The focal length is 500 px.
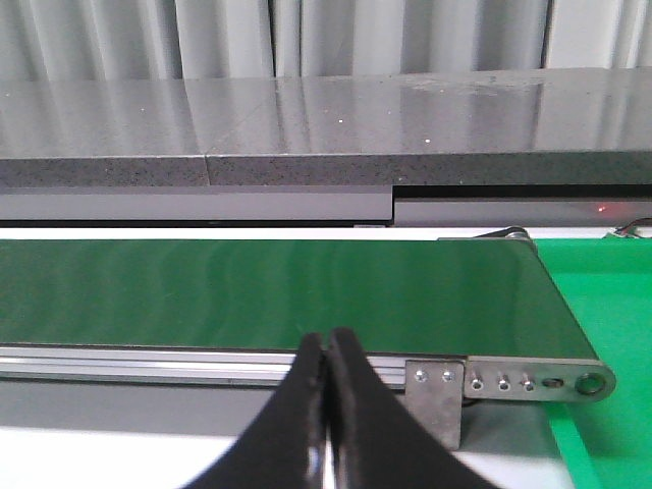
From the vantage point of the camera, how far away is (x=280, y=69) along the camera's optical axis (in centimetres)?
116.7

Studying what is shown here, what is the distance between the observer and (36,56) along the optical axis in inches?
49.60

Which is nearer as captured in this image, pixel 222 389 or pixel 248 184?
pixel 222 389

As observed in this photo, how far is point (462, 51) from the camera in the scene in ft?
3.681

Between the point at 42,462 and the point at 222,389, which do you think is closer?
the point at 42,462

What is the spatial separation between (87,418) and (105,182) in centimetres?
34.2

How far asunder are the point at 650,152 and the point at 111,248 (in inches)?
21.76

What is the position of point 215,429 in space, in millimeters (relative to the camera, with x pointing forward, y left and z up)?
(344, 73, -134)

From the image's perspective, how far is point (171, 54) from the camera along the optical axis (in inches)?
46.93

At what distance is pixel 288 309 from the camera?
13.60 inches

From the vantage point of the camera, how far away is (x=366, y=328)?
321 millimetres

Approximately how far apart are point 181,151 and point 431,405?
17.47 inches

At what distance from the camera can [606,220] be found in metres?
0.595

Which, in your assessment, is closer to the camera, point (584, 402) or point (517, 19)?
point (584, 402)

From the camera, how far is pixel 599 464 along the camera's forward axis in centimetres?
30.2

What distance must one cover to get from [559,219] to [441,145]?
0.544ft

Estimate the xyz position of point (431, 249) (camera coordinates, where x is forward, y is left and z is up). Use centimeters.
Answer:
(41.3, -8.9, -1.3)
